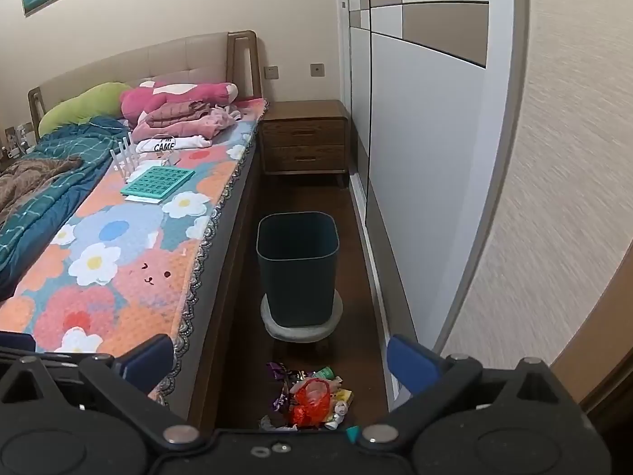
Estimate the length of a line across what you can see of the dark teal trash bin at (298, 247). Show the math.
Actual size ≈ 32.2 cm
Opposite edges: (295, 213), (303, 326)
Size in the image = √((303 − 295)² + (326 − 213)²) = 113 px
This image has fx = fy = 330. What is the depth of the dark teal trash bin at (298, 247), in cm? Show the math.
Depth = focal length × actual size / size in the image = 330 × 32.2 / 113 = 94.0 cm
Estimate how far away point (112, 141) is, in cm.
137.9
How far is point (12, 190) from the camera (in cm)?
104.1
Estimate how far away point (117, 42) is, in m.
1.493
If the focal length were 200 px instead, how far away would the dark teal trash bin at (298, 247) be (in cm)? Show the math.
Depth = focal length × actual size / size in the image = 200 × 32.2 / 113 = 57.0 cm
